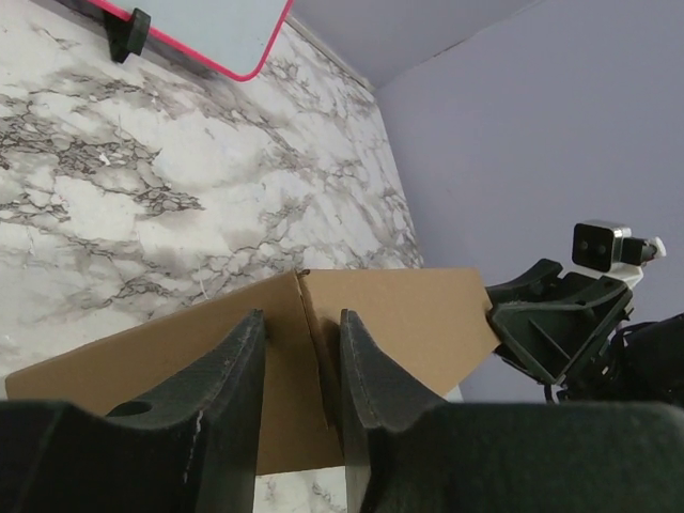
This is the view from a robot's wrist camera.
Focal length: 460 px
- point <197, 200> range from camera (inches): 15.1
- point <295, 119> z-depth (inches): 23.2
- point <490, 235> behind point <143, 387> (depth) (inches): 26.9
